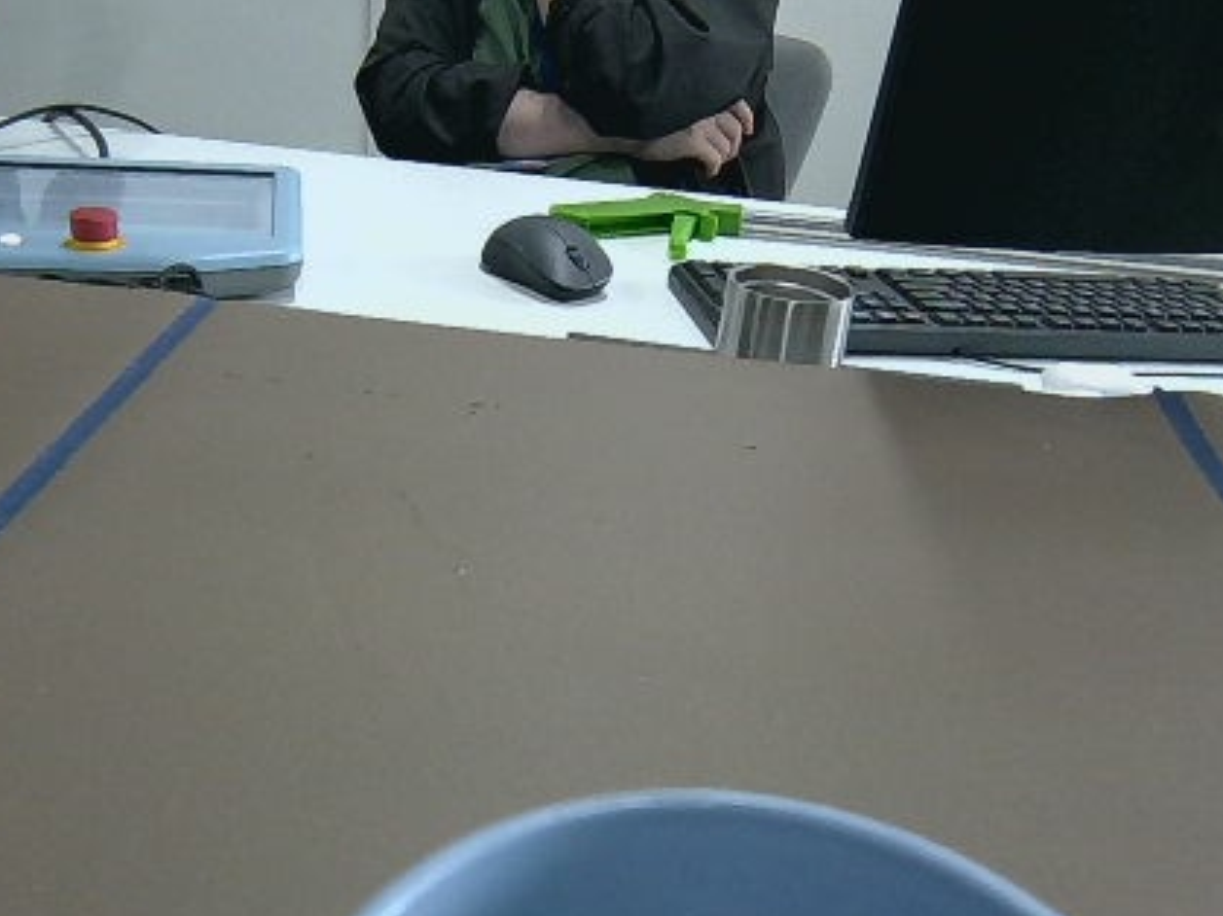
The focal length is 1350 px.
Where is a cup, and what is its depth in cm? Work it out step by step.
Location: (786, 316)
Edge pixels: (722, 308), (847, 320)
Apparent span = √((847 − 722)² + (320 − 308)²) = 126 px
Real span ≈ 5.5 cm
Depth = focal length × real span / apparent span = 1350 × 5.5 / 126 = 58.9 cm
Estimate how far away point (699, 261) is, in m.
0.96
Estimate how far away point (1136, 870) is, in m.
0.30
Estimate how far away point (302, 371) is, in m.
0.51
